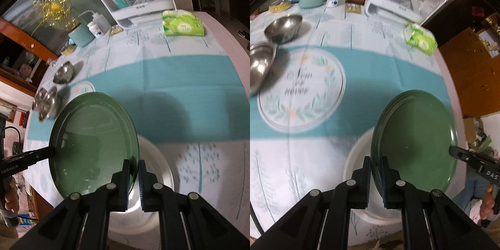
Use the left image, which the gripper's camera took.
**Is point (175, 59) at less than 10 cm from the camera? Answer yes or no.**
no

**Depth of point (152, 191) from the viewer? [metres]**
0.072 m

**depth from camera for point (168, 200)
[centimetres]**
5.7 cm

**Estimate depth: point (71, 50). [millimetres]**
553 mm

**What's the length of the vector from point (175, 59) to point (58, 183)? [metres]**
0.376 m

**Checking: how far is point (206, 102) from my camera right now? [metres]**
0.191 m

